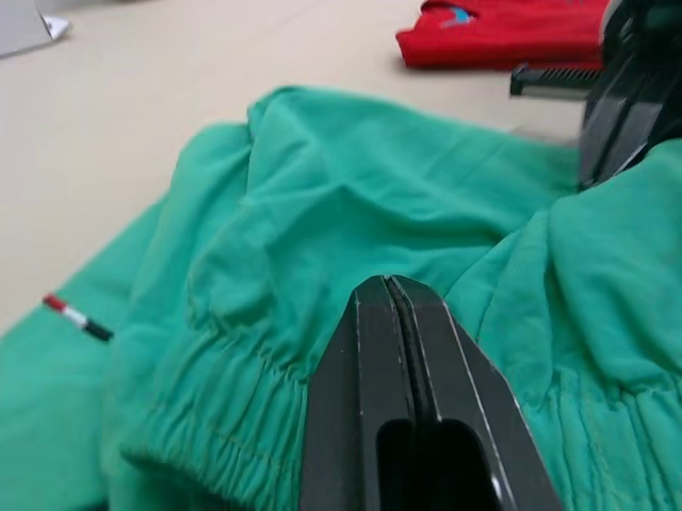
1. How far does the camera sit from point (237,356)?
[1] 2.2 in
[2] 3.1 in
[2]
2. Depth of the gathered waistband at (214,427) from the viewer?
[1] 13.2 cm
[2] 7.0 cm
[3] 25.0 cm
[2]
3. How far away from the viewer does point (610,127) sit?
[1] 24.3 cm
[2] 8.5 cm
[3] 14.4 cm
[3]
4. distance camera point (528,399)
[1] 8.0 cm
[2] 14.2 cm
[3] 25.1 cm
[1]
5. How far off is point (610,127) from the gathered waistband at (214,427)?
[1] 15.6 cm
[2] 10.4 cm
[1]
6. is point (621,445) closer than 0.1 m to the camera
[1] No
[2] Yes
[2]
